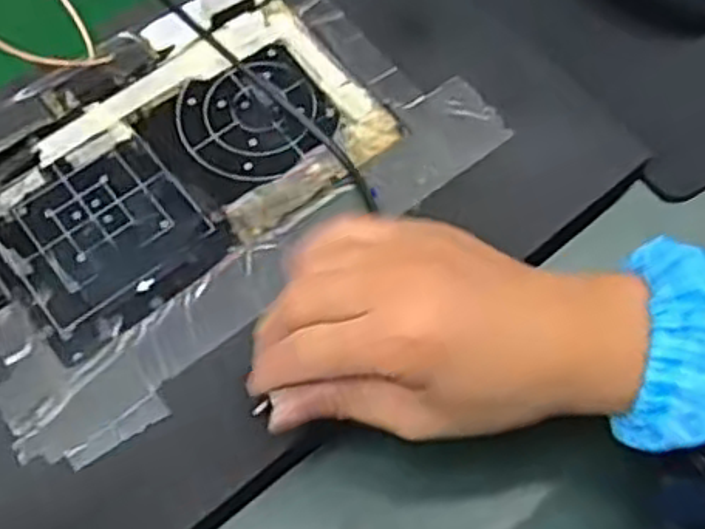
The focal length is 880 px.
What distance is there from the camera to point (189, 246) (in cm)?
44.2

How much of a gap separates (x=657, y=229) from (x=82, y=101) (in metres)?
0.335

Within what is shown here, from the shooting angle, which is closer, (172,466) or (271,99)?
(172,466)

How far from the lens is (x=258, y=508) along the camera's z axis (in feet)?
1.330

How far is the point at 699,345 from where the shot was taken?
1.136ft

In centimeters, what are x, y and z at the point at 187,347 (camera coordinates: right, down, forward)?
(-7.9, 3.9, 41.8)

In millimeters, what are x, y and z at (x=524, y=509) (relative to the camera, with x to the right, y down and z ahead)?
(79, 113, 409)

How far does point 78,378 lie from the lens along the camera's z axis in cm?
41.4

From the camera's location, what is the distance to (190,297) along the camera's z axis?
430 millimetres

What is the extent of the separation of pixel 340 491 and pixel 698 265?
0.619ft

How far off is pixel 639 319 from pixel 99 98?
304 millimetres

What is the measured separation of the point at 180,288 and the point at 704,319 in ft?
0.786

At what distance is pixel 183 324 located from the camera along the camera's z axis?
42.4 centimetres

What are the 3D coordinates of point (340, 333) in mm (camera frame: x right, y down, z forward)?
(-5, 27, 346)

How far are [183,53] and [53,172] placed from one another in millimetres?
98

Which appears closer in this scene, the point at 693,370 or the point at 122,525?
the point at 693,370

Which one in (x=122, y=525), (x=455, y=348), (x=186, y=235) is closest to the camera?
(x=455, y=348)

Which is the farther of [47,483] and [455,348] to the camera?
[47,483]

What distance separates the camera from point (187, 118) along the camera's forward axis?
18.65 inches

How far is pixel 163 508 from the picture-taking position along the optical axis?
15.53 inches

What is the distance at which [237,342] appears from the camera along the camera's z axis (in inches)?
16.24

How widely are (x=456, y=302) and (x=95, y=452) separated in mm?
180

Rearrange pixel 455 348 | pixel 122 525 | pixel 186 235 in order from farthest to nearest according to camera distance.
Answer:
pixel 186 235
pixel 122 525
pixel 455 348
